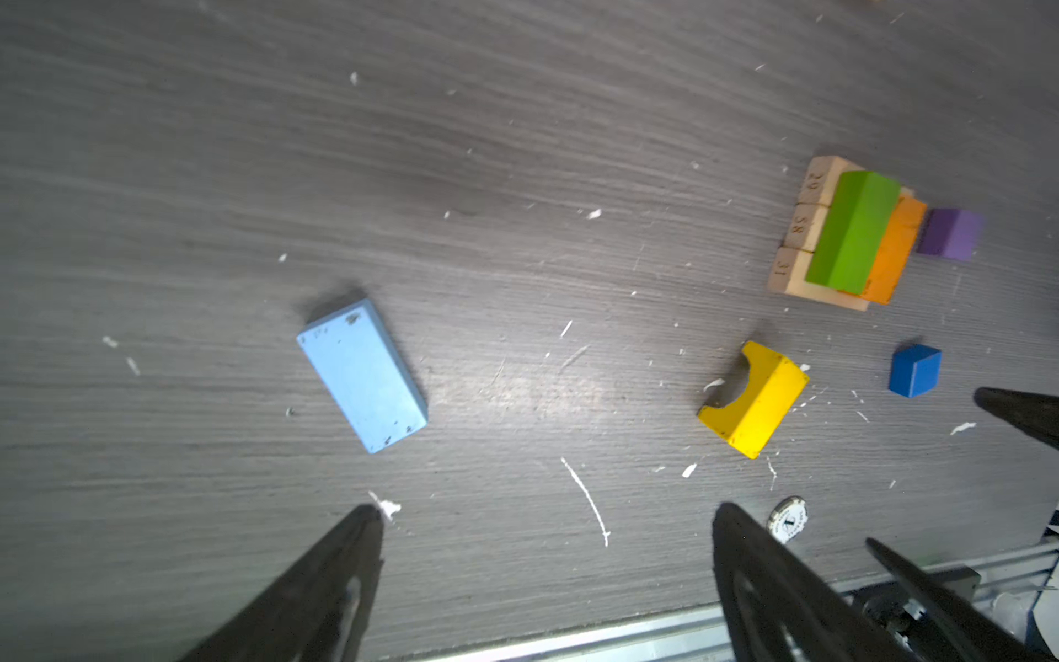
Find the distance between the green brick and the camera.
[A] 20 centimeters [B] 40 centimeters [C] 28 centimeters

[A]

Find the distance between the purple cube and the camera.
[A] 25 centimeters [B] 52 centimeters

[A]

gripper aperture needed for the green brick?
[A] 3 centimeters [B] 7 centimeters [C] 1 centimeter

[A]

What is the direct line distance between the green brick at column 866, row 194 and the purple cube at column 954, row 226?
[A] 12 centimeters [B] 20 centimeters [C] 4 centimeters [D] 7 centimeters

[A]

